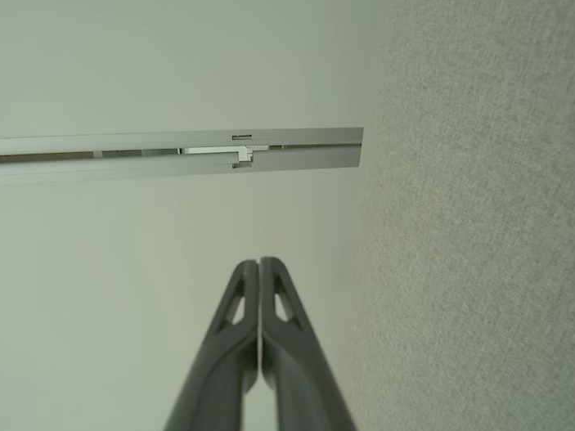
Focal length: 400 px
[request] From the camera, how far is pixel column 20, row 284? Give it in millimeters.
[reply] 818 millimeters.
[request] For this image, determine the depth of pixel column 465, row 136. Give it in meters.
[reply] 0.239 meters.
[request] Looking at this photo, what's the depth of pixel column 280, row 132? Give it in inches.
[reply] 29.2 inches.
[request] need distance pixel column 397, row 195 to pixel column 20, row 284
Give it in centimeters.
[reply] 84.5 centimeters.
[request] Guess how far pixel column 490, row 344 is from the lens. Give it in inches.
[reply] 8.6 inches.
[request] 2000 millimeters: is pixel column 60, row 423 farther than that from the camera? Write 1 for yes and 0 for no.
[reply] 0
